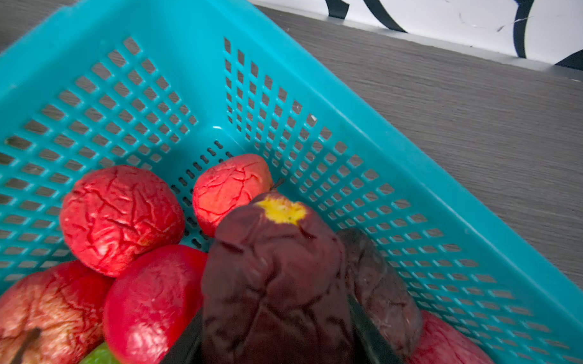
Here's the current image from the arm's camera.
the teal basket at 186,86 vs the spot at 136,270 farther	the teal basket at 186,86
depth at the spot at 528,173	222 millimetres
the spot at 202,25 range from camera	114 millimetres
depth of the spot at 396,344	119 millimetres
